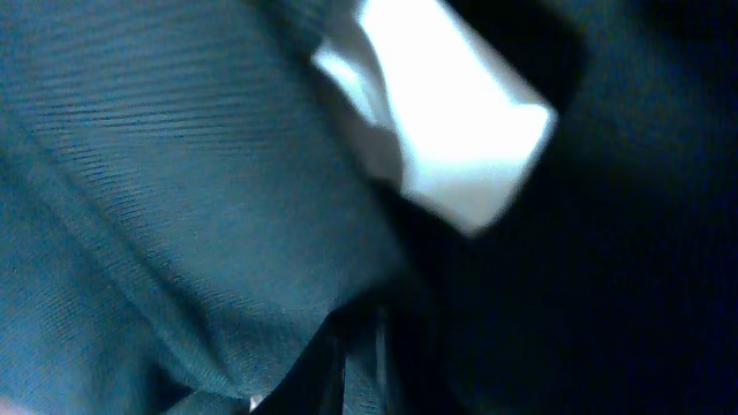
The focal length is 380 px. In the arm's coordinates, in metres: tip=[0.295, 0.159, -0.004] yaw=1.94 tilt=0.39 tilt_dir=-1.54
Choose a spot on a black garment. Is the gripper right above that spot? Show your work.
Black garment: at (196, 228)
Spot straight below the gripper: (364, 343)
Offset right in the picture ≈ -0.044 m
Offset up in the picture ≈ 0.027 m
Picture right, in the arm's axes = (cos(yaw), sin(yaw)) = (cos(1.94), sin(1.94)) = (-0.361, 0.933)
Picture up, in the arm's axes = (-sin(yaw), cos(yaw)) = (-0.933, -0.361)
Move = offset right * picture right + offset up * picture up = -0.044 * (-0.361, 0.933) + 0.027 * (-0.933, -0.361) = (-0.009, -0.051) m
New position = tip + move = (0.295, 0.159) + (-0.009, -0.051) = (0.286, 0.108) m
Length of the move = sqrt((-0.009)^2 + (-0.051)^2) = 0.052 m
Lined up (within 0.02 m)? 0.052 >= 0.02, so no
